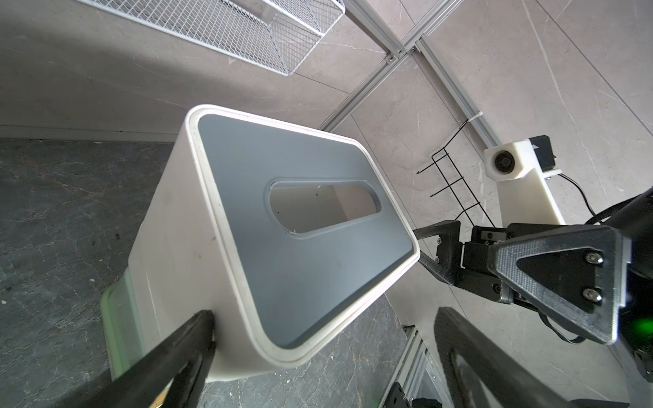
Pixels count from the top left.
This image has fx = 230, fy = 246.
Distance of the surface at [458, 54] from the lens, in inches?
Around 24.2 inches.
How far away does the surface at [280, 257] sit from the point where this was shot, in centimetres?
Roughly 10.3 centimetres from the viewpoint.
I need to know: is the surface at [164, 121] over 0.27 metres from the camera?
Yes.
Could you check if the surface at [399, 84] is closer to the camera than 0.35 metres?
No.
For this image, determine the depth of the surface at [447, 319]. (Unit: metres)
Maybe 0.087 metres.
